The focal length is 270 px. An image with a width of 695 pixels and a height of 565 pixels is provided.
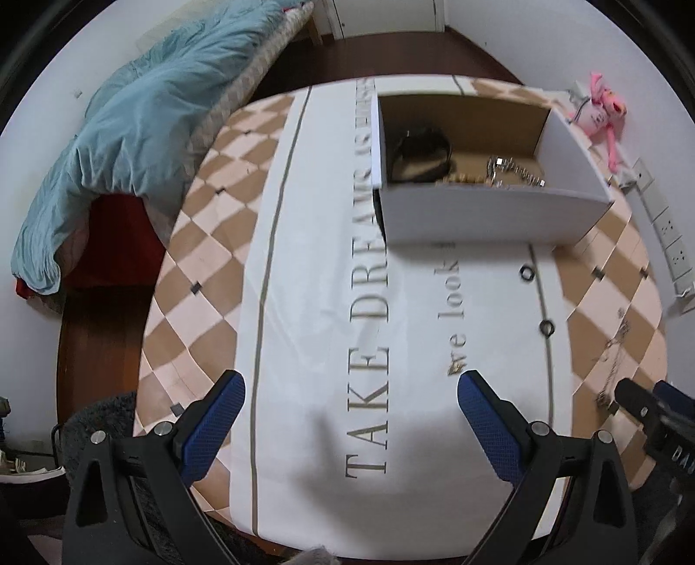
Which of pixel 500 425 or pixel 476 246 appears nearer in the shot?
pixel 500 425

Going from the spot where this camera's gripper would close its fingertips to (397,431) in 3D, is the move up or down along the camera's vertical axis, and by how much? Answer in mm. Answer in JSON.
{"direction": "down", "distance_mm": 57}

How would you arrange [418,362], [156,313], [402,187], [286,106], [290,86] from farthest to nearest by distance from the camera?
[290,86] → [286,106] → [156,313] → [418,362] → [402,187]

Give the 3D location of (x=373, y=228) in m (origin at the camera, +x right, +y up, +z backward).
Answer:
(0.020, 0.055, -0.215)

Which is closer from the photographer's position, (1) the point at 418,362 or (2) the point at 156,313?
(1) the point at 418,362

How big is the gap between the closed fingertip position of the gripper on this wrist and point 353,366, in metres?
0.052

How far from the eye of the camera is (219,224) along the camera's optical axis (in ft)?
0.827

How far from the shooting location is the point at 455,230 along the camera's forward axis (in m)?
0.177

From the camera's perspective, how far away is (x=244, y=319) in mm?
209

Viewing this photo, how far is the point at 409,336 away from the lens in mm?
181

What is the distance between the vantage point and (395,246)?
0.205 metres

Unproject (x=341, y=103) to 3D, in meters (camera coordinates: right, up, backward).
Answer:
(-0.011, 0.260, -0.292)

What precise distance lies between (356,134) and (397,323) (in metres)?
0.216

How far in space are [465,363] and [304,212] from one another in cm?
18.6

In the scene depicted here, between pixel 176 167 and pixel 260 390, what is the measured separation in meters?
0.342

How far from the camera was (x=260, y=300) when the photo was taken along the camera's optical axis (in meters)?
0.212

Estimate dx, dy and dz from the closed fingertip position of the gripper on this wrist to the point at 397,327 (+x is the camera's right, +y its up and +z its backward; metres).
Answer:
(0.034, 0.012, -0.054)

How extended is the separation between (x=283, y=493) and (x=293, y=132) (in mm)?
378

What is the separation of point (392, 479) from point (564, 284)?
20.1 cm

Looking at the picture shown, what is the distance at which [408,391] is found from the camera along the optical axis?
0.168m

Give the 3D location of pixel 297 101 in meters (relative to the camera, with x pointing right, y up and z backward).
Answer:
(-0.077, 0.288, -0.316)

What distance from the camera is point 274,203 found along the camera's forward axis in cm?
24.6

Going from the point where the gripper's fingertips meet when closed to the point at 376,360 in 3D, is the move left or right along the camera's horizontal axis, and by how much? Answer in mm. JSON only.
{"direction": "right", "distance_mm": 19}

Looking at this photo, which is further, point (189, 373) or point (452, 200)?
point (189, 373)

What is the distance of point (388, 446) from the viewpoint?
0.519 ft

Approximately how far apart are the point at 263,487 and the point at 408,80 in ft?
1.669

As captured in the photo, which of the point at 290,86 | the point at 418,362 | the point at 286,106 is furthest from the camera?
the point at 290,86
